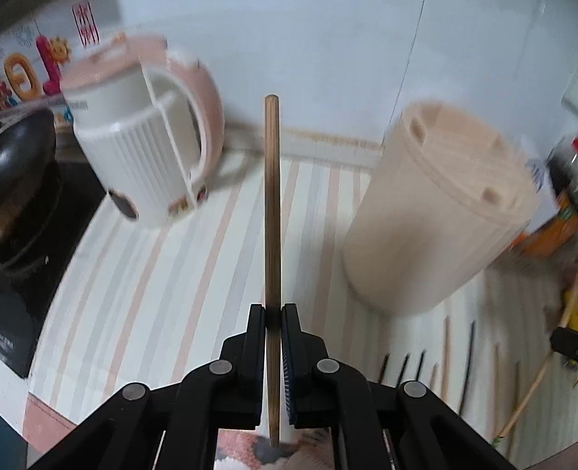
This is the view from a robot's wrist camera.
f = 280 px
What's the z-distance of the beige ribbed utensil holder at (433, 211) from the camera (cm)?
18.0cm or so.
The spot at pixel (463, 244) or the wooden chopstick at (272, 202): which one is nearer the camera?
The wooden chopstick at (272, 202) is the nearer one.
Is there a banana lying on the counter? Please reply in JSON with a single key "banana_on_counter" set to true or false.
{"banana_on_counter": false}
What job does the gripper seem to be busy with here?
It seems to be picking up chopsticks from the counter, perhaps to put them in the beige container.
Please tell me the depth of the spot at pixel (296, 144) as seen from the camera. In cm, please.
The depth is 42.9cm.
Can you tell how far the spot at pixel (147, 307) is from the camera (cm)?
30.8cm.
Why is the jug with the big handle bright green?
The jug isn't green; it's white with a pink lid and handle.
